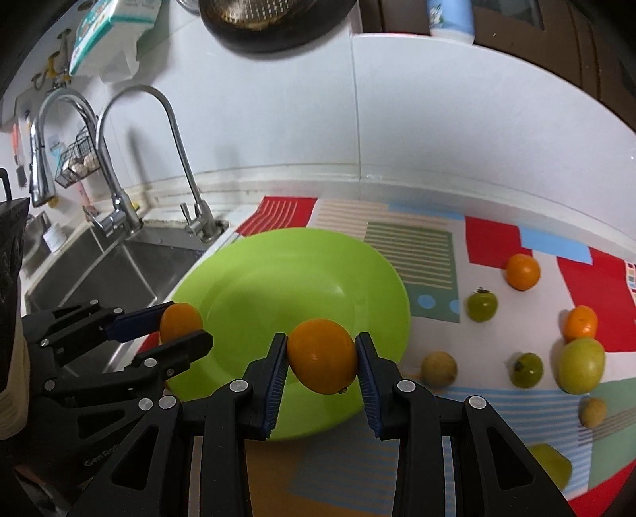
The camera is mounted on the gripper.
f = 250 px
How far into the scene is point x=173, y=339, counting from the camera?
About 12.0cm

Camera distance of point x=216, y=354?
About 18.3cm

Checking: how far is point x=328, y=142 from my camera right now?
About 30.1cm

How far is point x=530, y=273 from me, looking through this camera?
About 18.1cm

